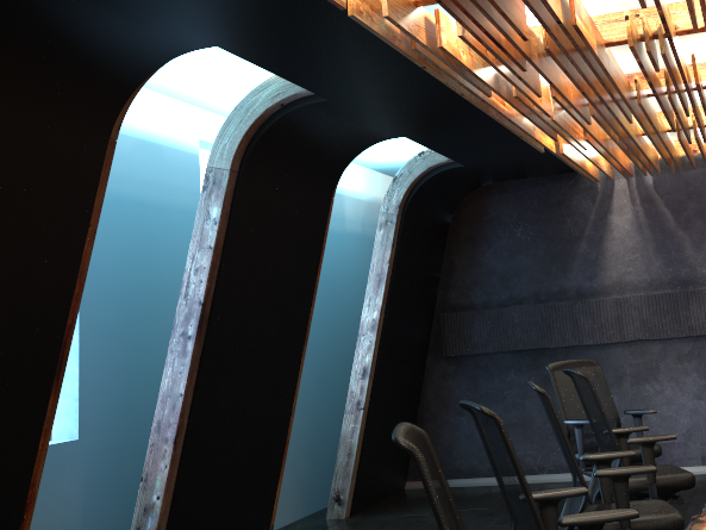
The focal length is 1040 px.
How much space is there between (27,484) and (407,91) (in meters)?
3.07

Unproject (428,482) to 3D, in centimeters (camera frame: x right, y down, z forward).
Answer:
(21, 59, 307)

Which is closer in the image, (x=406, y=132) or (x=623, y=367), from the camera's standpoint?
(x=406, y=132)

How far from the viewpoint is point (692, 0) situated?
4847 mm

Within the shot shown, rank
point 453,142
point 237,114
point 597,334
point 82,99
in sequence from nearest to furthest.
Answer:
point 82,99 < point 237,114 < point 453,142 < point 597,334

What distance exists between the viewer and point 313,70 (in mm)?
5991

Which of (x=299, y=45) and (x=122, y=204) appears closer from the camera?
(x=299, y=45)

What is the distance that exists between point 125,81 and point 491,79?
2.14 metres

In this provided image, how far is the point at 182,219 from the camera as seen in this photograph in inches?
339

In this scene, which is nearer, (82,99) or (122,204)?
(82,99)

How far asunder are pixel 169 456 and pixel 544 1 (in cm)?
384

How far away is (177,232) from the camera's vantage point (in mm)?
8540

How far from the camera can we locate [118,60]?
5.23 meters

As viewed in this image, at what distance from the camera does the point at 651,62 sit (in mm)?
5854

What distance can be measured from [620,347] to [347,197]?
346cm

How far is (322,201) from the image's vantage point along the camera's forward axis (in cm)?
822

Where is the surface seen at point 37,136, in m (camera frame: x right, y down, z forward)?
(-1.49, -0.61, 5.07)

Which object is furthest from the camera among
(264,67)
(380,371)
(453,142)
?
(380,371)

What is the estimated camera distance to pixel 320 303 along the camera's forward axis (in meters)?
11.1

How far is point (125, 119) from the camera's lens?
26.0 feet

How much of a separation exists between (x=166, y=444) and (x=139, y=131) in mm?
2460

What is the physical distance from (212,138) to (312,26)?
416 centimetres

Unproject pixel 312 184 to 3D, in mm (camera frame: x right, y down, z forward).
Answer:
(-308, -610, 7979)
